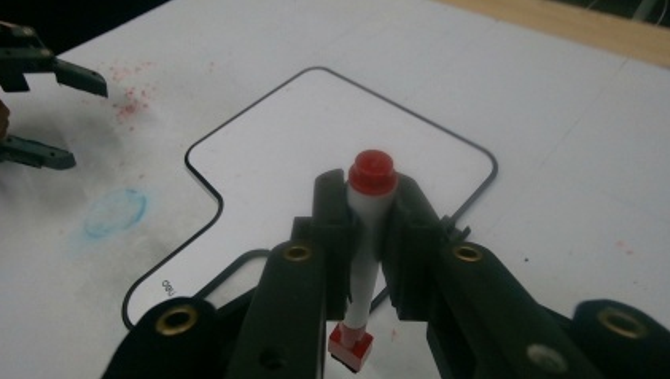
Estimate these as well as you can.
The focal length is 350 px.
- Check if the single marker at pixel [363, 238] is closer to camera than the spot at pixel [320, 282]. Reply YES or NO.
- NO
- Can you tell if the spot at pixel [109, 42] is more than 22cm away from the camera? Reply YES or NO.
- YES
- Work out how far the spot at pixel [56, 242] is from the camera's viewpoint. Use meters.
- The depth is 0.258m.
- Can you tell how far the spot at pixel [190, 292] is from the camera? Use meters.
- 0.216m, roughly.
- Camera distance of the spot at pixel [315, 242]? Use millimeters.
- Close to 75mm.
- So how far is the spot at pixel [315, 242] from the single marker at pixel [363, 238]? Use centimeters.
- About 2.1cm.
